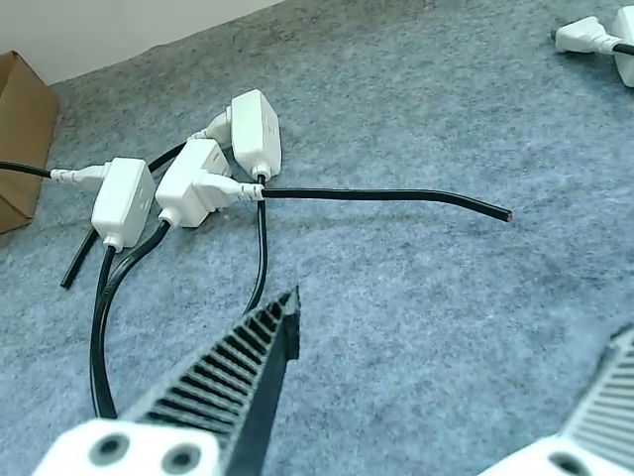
Prompt: Is the cardboard box at 20,130 nearer the camera than point 38,29 is? Yes or no?
Response: yes

Prompt: how far the cardboard box at 20,130 from point 359,147
Response: 24.2 cm

Prompt: Which is closer to where the photo was taken from, point 326,43 or point 359,147?
Response: point 359,147

Prompt: Depth of point 371,72 from the viewer?
Response: 30.2 cm

